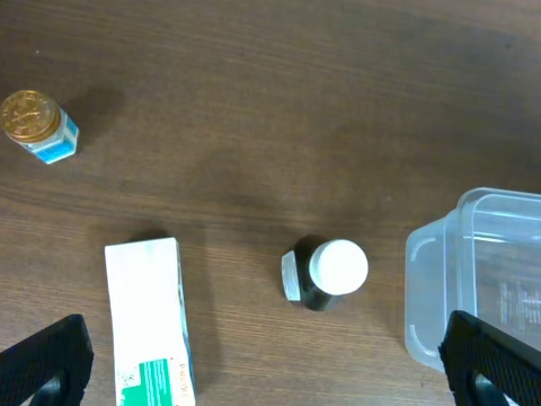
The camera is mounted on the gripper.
Q: Suppose the dark bottle near x=326, y=263 is dragged straight away from the small gold-capped jar near x=35, y=122. Which way does it move in the camera's view, right or left?
A: right
Q: If the hand sits mid-frame, which side of it, right or left, has more room to spare because of the small gold-capped jar near x=35, y=122?
A: right
